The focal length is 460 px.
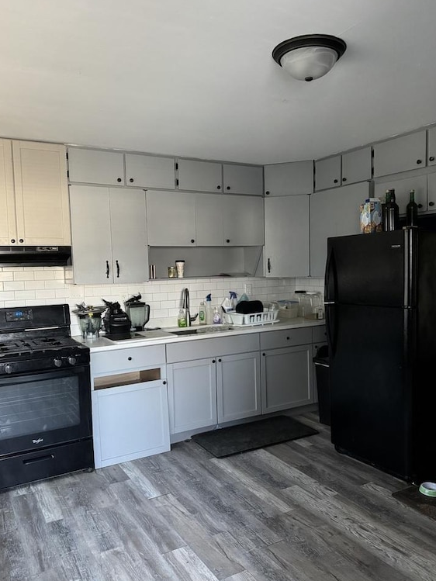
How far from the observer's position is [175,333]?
13.1 ft

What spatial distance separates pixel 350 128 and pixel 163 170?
159 centimetres

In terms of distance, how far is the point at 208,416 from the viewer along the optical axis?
12.8 feet

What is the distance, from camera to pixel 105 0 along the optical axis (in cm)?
175

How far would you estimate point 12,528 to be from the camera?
2607 millimetres

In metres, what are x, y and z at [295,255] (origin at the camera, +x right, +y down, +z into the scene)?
(0.77, -0.35, 4.60)

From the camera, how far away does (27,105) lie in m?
2.77

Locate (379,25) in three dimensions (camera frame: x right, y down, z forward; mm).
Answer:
(686, -1121, 1986)

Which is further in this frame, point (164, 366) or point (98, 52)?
point (164, 366)

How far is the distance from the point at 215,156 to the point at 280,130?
2.81 feet

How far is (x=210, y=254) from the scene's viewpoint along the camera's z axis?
186 inches

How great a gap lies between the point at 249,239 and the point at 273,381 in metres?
1.41

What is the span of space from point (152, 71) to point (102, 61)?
26cm

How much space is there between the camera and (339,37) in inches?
81.5

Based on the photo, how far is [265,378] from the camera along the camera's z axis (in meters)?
4.18

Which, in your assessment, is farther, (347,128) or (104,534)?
(347,128)

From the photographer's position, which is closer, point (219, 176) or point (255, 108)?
point (255, 108)

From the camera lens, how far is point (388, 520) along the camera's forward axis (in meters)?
2.60

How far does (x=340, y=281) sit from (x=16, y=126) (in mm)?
2481

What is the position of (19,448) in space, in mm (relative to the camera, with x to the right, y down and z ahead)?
(-1324, 1058, 3060)

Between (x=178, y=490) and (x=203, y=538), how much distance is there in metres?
0.58

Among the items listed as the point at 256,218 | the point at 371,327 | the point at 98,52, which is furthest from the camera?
the point at 256,218

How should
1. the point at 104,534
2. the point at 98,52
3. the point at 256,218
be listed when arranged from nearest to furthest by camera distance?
1. the point at 98,52
2. the point at 104,534
3. the point at 256,218
